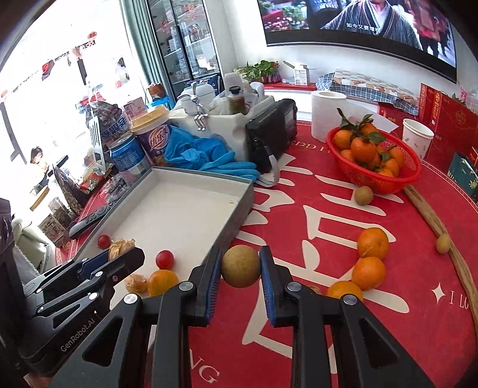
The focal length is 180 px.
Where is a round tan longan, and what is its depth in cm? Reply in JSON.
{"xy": [240, 266], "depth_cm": 10.3}
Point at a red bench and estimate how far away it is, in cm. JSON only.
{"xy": [344, 215], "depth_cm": 21.2}
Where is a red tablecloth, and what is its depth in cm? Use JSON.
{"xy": [329, 215], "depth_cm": 21.8}
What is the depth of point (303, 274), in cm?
17.3
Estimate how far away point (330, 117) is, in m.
0.30
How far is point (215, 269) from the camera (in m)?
0.10
